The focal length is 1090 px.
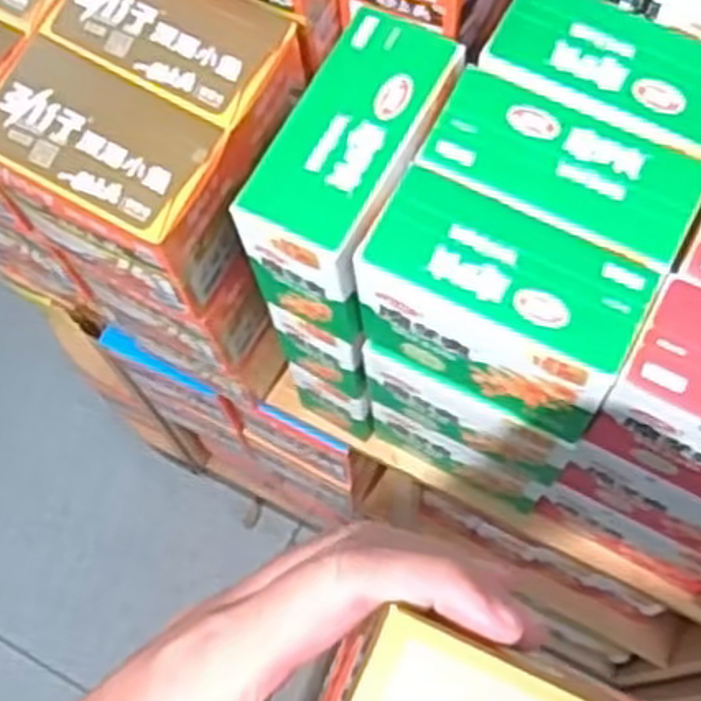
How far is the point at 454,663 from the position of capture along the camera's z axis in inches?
10.19

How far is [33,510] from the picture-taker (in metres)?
1.57

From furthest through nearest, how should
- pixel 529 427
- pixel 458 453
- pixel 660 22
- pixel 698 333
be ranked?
pixel 458 453
pixel 529 427
pixel 660 22
pixel 698 333

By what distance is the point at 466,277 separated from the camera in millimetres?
517

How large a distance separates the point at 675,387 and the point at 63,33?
0.36 metres

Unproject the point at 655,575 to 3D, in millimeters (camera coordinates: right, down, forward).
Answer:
(228, 167, 815)

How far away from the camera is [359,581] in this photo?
0.27 m

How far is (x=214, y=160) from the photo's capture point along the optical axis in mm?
554

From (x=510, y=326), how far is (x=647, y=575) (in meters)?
0.39

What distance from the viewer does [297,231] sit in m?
0.53

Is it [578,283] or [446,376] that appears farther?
[446,376]

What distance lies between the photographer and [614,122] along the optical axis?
53.9 cm

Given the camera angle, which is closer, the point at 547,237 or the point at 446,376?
the point at 547,237

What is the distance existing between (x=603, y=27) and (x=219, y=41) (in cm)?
19.8

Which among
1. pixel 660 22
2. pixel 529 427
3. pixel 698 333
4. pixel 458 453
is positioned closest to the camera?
pixel 698 333

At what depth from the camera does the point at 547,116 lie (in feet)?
1.78

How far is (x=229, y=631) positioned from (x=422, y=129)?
0.33 m

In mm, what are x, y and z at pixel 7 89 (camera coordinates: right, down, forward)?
(-176, -134, 560)

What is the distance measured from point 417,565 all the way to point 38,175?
36.5cm

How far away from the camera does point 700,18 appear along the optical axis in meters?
0.55

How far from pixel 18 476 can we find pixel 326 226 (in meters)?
1.19

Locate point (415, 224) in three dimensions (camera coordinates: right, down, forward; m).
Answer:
(0.031, -0.061, 0.523)

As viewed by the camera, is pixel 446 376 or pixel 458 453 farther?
pixel 458 453
